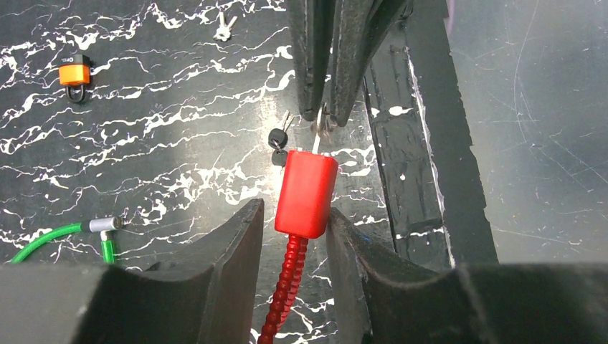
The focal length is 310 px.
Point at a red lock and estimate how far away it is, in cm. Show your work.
Pixel: (311, 168)
Opposite edges: (298, 235), (314, 154)
Span in pixels = √((314 - 298)² + (235 - 154)²) = 83 px
Real span ≈ 2.9 cm
Depth = focal length · real span / span in pixels = 310 · 2.9 / 83 = 10.8 cm
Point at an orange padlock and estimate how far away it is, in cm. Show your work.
Pixel: (74, 68)
Opposite edges: (74, 54), (74, 102)
Span in pixels = 102 - 54 = 48 px
Real span ≈ 7.2 cm
Depth = focal length · real span / span in pixels = 310 · 7.2 / 48 = 46.5 cm
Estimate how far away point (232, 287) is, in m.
0.081
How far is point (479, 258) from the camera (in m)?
0.386
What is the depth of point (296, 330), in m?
0.410
